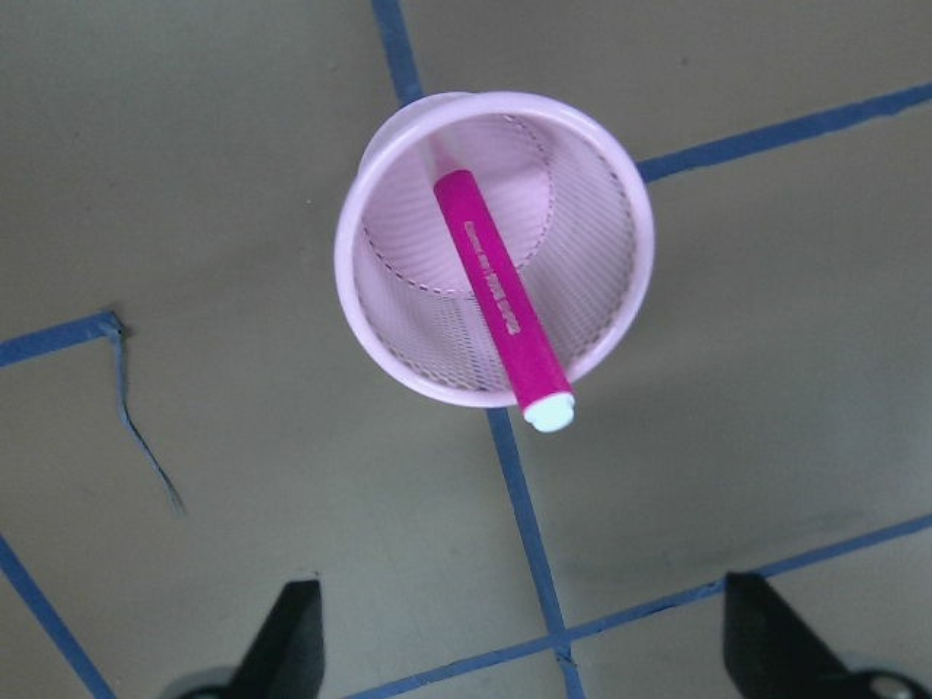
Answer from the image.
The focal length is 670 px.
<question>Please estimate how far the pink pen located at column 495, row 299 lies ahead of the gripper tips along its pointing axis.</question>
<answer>Approx. 5.3 cm.</answer>
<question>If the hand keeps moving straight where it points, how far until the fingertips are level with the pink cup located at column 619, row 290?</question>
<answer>Roughly 4.9 cm ahead of the tips.</answer>
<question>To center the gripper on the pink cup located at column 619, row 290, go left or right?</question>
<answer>From what I can see, right.</answer>
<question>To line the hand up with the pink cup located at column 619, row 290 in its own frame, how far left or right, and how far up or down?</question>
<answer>Shift 3.3 cm to the right and 7.2 cm up.</answer>
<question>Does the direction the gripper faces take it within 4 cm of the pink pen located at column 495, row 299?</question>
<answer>no</answer>
